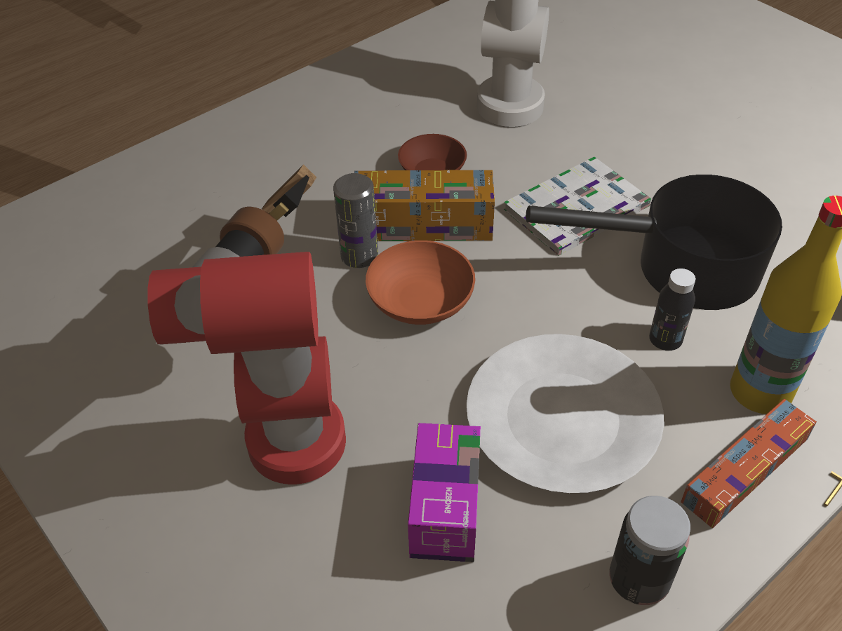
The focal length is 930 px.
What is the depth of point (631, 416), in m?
1.12
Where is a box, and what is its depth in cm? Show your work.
Pixel: (747, 463)
Endpoints: (732, 444), (764, 479)
Span in pixels = sqrt((764 - 732)**2 + (479 - 444)**2) = 47 px
True span ~ 5.1 cm
Depth = focal length * true span / span in pixels = 930 * 5.1 / 47 = 100.9 cm
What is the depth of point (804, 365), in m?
1.06
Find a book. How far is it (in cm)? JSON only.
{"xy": [578, 194], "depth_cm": 138.1}
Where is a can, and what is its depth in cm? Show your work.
Pixel: (356, 219)
Endpoints: (337, 222), (375, 219)
Span in pixels = sqrt((375 - 337)**2 + (222 - 219)**2) = 38 px
True span ~ 5.1 cm
Depth = focal length * true span / span in pixels = 930 * 5.1 / 38 = 124.8 cm
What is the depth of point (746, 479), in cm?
102.3
